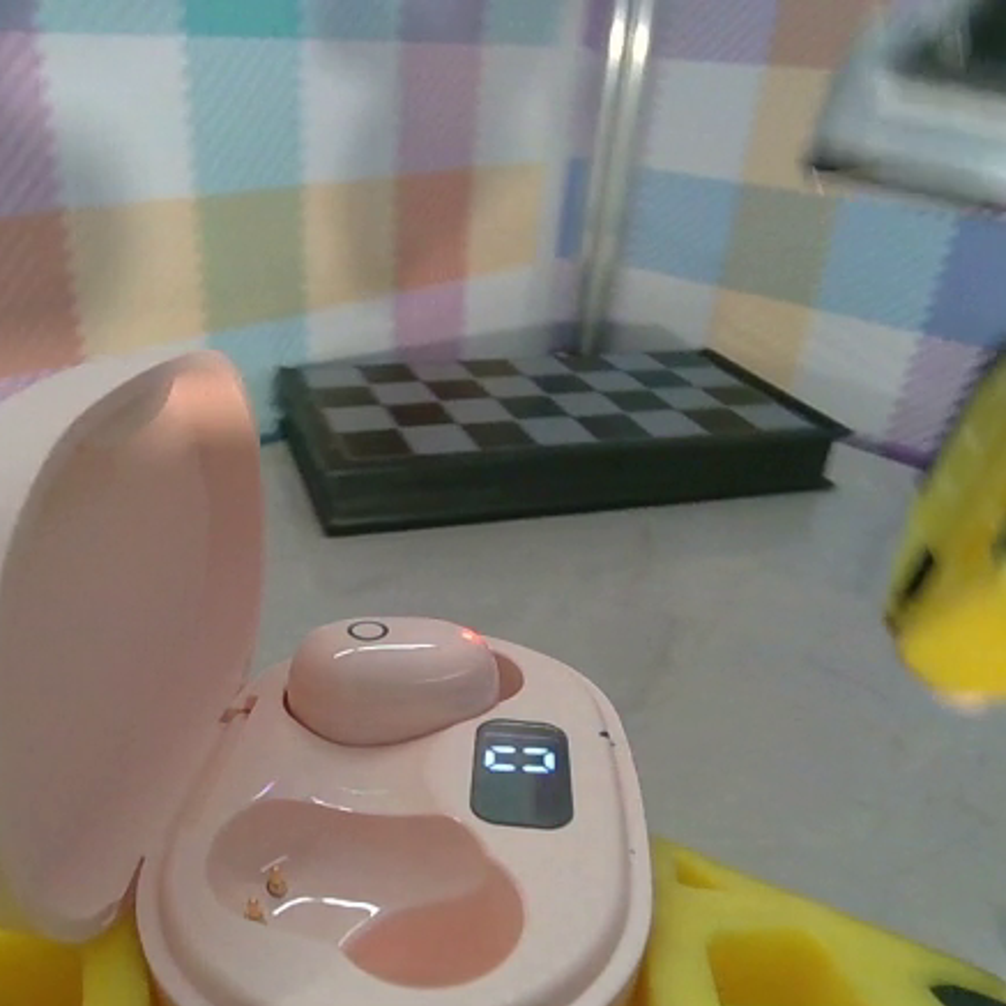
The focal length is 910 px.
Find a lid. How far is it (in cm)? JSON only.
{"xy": [67, 620], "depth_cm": 7.4}
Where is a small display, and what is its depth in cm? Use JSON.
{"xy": [523, 758], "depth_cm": 7.9}
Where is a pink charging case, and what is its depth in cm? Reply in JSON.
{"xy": [394, 921], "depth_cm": 6.5}
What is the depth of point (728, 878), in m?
0.07
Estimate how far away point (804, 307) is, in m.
0.76
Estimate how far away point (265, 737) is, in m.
0.08
